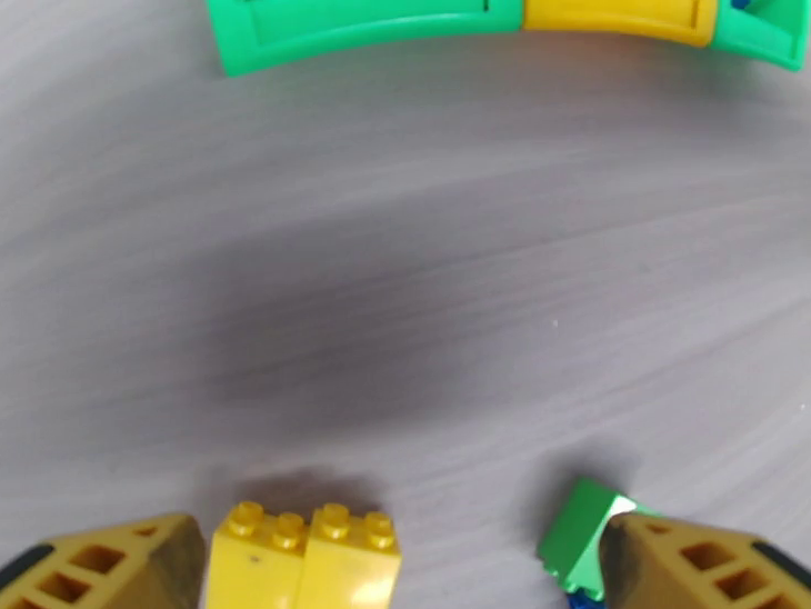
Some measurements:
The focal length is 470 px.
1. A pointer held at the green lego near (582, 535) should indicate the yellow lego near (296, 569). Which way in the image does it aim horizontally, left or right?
Left.
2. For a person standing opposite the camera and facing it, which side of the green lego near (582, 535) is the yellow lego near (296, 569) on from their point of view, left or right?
Right.
